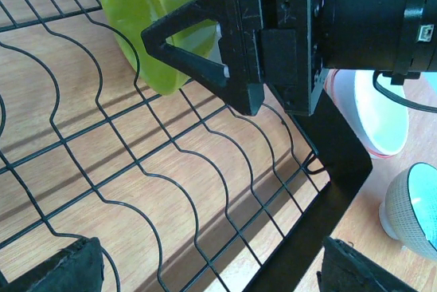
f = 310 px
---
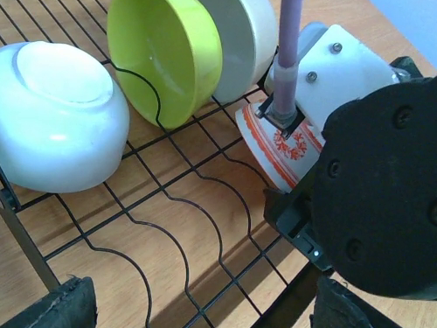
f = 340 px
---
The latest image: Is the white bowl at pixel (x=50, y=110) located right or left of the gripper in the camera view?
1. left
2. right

1

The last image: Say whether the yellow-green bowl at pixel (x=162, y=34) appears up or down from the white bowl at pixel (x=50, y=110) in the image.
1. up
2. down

1

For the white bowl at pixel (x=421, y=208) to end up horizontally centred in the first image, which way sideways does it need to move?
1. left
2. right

1

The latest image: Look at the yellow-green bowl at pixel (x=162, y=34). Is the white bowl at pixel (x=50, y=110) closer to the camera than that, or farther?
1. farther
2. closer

2

